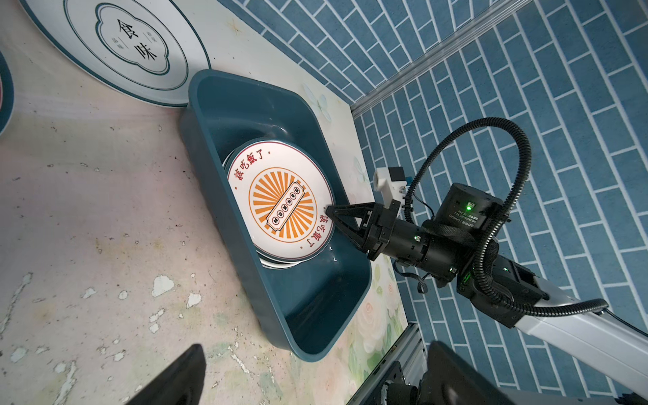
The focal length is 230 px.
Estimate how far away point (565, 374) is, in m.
0.536
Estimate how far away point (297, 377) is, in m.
0.333
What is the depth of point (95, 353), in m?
0.186
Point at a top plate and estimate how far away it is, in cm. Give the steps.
Position in the image: (280, 200)
Edges: (260, 140), (309, 258)
Size in the image = sqrt((309 - 260)^2 + (258 - 140)^2) = 128 px
Real size: about 17.5 cm
Depth = focal length * real size / size in the image = 230 * 17.5 / 128 = 31.4 cm
